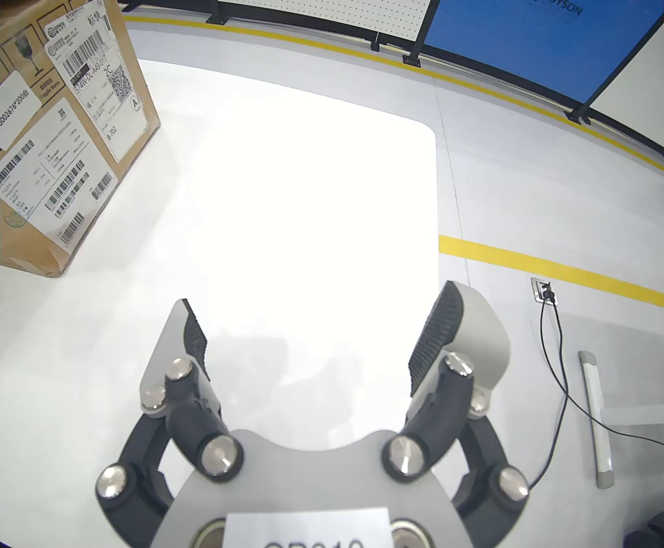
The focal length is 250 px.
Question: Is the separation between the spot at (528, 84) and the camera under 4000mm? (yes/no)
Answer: Yes

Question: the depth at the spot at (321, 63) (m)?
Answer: ~1.616m

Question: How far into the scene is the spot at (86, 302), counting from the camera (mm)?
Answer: ~232mm

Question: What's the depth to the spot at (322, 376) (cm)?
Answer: ~23.1cm

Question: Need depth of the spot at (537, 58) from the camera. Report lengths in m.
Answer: ~1.599m

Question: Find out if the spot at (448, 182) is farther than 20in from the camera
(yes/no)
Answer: Yes

